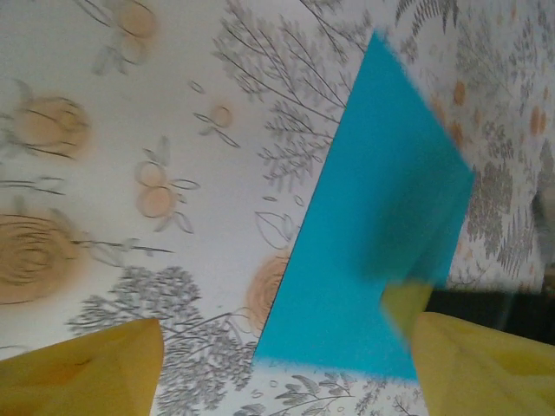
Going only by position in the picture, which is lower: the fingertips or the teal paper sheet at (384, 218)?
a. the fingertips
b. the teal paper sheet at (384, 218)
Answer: a
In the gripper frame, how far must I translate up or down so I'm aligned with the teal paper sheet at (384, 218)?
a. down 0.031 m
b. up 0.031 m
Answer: a
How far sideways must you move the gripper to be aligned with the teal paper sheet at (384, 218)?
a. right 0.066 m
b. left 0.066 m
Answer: a
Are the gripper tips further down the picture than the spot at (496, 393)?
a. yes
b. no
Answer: b
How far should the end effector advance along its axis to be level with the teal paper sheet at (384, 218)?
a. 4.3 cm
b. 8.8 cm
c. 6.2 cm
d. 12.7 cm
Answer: d
